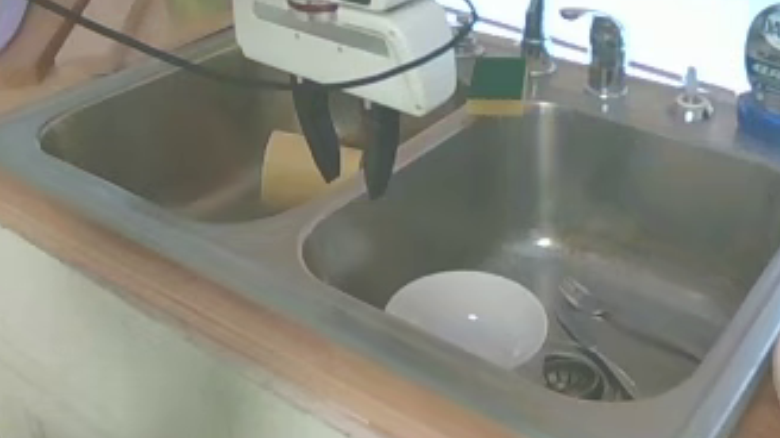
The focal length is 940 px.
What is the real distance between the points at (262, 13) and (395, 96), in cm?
14.1
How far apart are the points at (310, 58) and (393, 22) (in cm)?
10.9
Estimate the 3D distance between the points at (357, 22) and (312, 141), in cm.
15.5
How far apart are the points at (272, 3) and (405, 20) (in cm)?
13.8
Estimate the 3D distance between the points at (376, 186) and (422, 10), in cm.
16.0
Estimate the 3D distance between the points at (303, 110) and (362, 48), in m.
0.113
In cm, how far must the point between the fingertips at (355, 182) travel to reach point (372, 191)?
3.4
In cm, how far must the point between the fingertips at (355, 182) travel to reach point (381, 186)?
3.6
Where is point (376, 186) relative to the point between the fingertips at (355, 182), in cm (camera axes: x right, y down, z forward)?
2.1, 0.0, -3.2
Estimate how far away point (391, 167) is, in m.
0.721
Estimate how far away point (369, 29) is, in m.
0.636
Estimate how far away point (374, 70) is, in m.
0.650
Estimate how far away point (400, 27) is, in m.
0.611
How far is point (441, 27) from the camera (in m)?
0.636
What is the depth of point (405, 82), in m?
0.633
